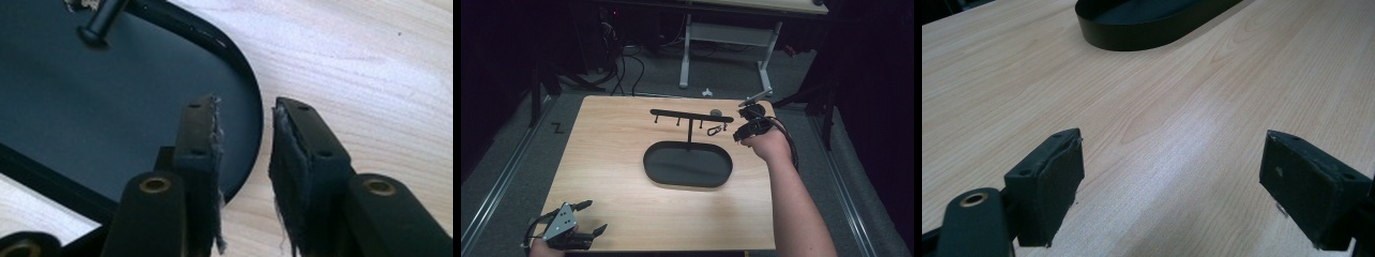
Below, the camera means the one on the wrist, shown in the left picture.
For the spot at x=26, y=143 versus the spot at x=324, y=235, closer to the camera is the spot at x=324, y=235.
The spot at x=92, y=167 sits 271 mm from the camera.
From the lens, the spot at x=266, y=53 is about 276 mm away.
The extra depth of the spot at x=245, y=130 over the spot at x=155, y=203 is 201 mm.
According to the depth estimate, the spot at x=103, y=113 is 273 mm from the camera.
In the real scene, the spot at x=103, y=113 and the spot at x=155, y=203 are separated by 221 mm, point to point.
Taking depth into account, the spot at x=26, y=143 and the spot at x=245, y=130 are 165 mm apart.
